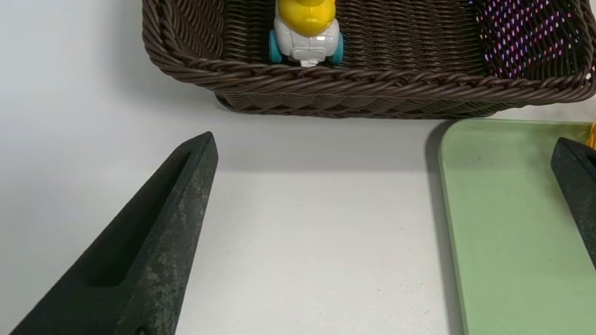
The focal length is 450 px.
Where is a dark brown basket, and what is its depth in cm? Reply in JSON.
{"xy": [465, 15], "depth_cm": 42.2}
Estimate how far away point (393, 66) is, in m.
0.386
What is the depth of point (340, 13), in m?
0.398
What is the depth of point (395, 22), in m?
0.405
